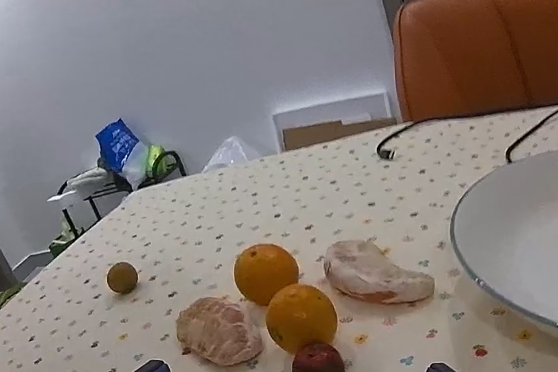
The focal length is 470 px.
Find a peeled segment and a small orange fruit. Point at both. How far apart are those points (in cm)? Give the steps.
Peeled segment: pixel (357, 267), depth ≈ 28.3 cm
Small orange fruit: pixel (263, 269), depth ≈ 29.6 cm
Gap across the image ≈ 5.8 cm
Depth gap = 29.6 - 28.3 = 1.3 cm
Straight-line distance = sqrt(gap across the image^2 + depth gap^2) = sqrt(5.8^2 + 1.3^2) = 5.9 cm
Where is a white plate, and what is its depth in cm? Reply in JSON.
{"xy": [532, 235], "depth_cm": 27.3}
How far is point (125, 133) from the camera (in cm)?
190.3
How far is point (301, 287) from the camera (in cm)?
24.9
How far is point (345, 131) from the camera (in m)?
1.708
